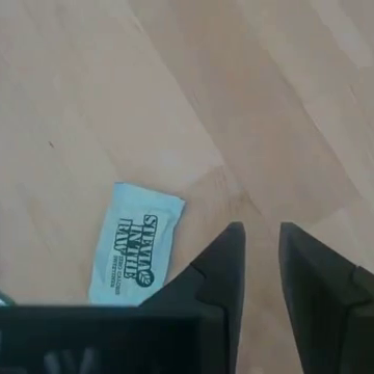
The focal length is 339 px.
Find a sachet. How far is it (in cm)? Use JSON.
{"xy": [135, 244], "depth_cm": 15.9}
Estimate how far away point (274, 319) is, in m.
0.16
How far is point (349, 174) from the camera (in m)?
0.17
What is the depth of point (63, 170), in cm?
16.3
